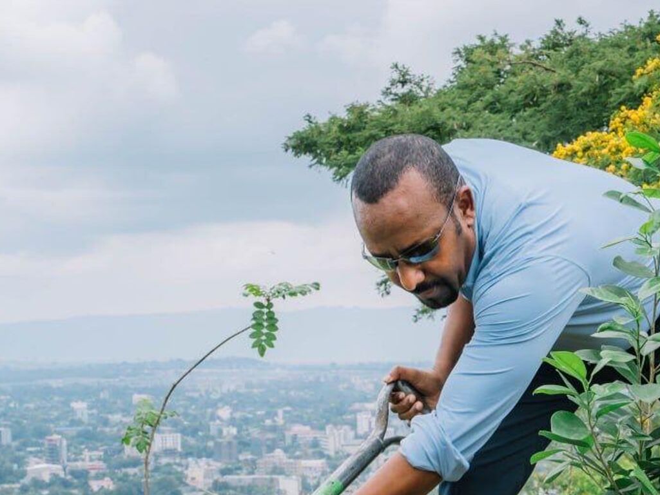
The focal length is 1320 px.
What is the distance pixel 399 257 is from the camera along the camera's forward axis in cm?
199

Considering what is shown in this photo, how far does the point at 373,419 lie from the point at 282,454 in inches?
147

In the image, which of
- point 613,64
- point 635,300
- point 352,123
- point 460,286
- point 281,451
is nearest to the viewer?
point 635,300

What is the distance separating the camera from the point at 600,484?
1.99 meters

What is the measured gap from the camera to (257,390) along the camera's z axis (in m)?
7.70

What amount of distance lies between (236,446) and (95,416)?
6.25 feet

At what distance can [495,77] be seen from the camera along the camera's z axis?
10.7 meters

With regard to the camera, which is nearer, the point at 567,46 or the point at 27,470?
the point at 27,470

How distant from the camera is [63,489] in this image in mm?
5909

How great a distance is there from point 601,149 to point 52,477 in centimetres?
305

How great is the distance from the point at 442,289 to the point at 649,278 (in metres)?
0.38

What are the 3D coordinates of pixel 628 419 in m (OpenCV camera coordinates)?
(0.41, 0.24, 1.78)

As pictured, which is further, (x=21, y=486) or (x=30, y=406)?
(x=30, y=406)

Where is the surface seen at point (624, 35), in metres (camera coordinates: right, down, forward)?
(2.36, -1.70, 10.39)

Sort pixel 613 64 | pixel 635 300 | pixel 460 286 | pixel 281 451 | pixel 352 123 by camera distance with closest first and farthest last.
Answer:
pixel 635 300 < pixel 460 286 < pixel 281 451 < pixel 613 64 < pixel 352 123

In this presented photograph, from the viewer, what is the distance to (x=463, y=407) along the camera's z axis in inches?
76.5

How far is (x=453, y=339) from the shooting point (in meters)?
2.72

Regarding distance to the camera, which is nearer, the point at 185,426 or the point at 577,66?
the point at 185,426

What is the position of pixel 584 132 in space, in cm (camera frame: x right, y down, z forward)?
(179, -81, 914)

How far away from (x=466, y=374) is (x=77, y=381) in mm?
8816

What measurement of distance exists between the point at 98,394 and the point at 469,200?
25.0 ft

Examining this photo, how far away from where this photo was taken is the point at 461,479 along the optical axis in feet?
8.85

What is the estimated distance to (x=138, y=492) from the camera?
4217 millimetres
